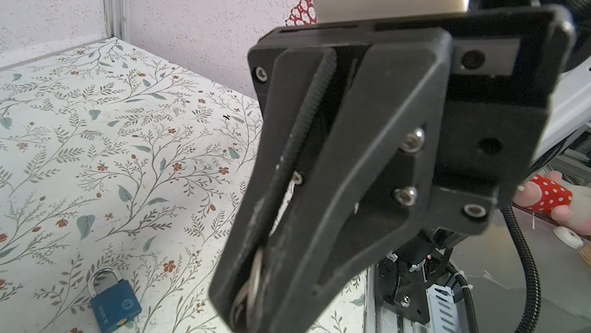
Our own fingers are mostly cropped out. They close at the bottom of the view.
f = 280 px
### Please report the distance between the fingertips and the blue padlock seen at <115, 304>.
About 24.7 cm straight-line.

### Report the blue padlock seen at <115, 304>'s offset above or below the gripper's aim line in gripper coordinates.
Move 15.7 cm down.

